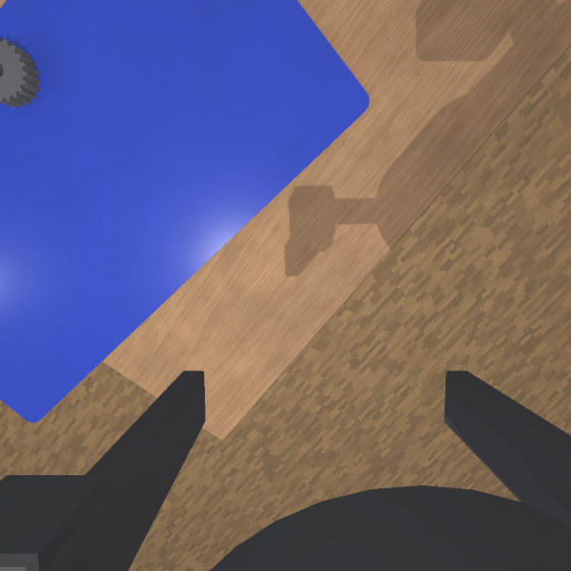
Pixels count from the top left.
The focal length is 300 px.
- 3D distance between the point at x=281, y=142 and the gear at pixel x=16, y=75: 23.1 cm
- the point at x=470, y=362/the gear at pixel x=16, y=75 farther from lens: the point at x=470, y=362
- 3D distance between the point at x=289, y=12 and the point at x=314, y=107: 7.8 cm
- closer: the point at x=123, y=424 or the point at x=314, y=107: the point at x=314, y=107
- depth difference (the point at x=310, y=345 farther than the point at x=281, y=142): 75.6 cm
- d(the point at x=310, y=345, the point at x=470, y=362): 56.7 cm
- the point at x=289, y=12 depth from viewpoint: 26.4 cm
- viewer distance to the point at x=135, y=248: 30.7 cm
